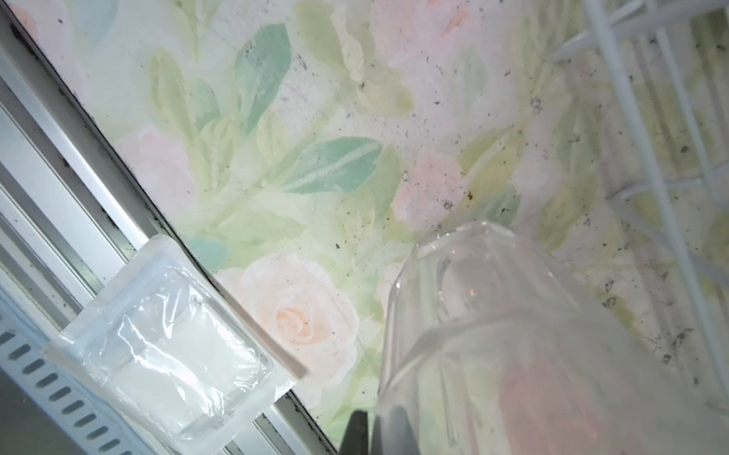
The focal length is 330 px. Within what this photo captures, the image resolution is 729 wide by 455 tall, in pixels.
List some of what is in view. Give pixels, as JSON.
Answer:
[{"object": "clear tumbler", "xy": [478, 336]}]

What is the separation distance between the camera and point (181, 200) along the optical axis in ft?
0.58

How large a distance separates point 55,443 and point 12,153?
17.6cm

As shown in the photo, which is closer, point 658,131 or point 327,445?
point 658,131

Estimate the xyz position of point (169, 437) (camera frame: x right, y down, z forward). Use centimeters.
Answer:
(-12.0, 12.2, 20.6)

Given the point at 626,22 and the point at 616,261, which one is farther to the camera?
the point at 616,261

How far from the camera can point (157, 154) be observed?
173 millimetres

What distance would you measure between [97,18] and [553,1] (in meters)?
0.21

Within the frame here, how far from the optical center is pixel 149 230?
185 millimetres

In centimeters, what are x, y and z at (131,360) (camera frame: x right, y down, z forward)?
(-13.4, 7.3, 19.5)

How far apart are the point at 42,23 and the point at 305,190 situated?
0.14m

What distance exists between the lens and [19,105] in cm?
17.4

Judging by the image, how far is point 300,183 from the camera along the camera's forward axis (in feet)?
0.57

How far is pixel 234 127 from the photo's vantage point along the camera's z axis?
168 millimetres

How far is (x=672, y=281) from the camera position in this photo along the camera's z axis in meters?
0.18

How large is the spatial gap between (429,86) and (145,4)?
0.13 meters

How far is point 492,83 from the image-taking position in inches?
6.19
